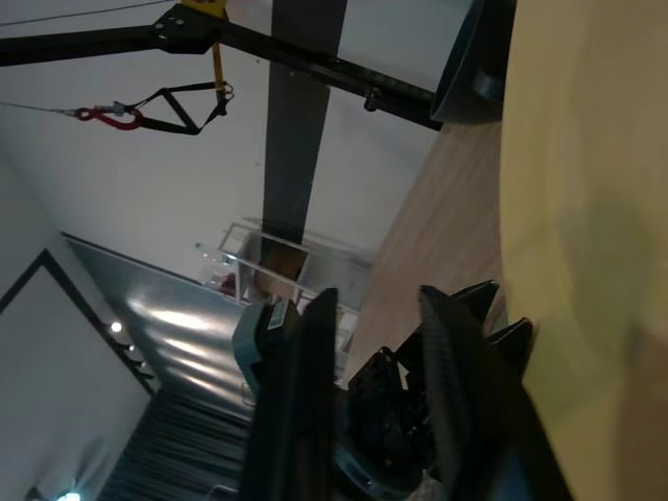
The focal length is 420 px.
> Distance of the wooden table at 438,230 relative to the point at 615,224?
~0.36 meters
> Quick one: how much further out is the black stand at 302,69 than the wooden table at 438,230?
~0.48 meters
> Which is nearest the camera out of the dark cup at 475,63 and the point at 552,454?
the point at 552,454
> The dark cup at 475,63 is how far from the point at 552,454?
~0.25 meters
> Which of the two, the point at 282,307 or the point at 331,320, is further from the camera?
the point at 282,307
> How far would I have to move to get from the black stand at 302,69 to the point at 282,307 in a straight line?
~0.86 meters
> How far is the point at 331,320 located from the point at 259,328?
~0.13 meters
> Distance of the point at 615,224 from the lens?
~0.13 meters
